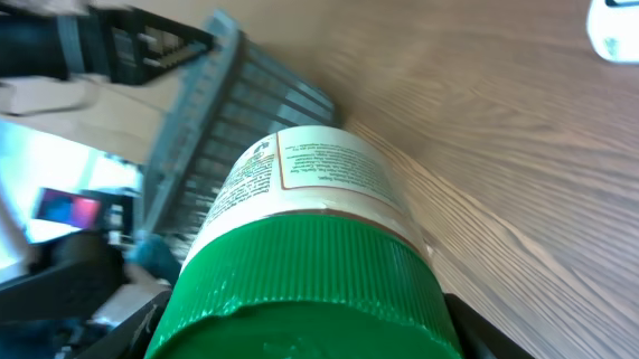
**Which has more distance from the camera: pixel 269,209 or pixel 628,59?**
pixel 628,59

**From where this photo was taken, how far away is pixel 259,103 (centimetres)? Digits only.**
62.5

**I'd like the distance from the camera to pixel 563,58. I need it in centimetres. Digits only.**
42.8

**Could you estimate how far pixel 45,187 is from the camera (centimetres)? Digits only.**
216.7

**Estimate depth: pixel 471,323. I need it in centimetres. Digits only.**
7.5

